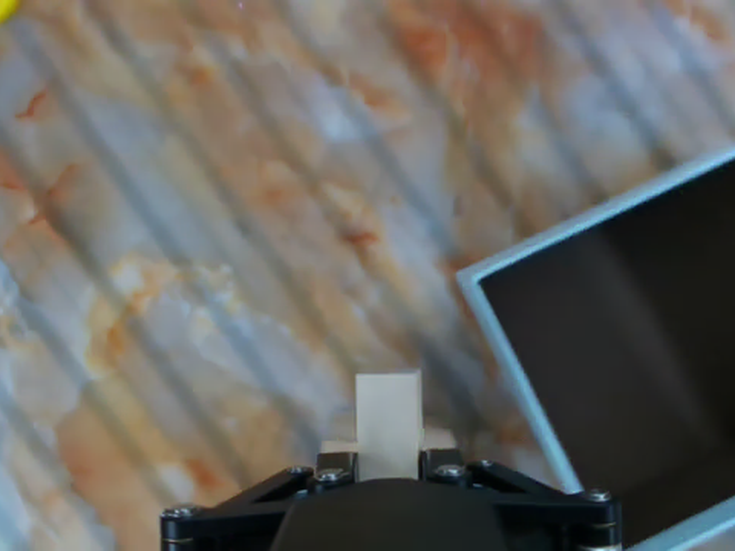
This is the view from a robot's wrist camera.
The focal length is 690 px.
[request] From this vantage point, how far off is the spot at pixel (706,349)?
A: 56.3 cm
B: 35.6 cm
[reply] B
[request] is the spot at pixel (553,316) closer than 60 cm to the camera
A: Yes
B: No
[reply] A
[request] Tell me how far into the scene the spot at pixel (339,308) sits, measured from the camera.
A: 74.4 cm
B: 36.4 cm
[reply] B
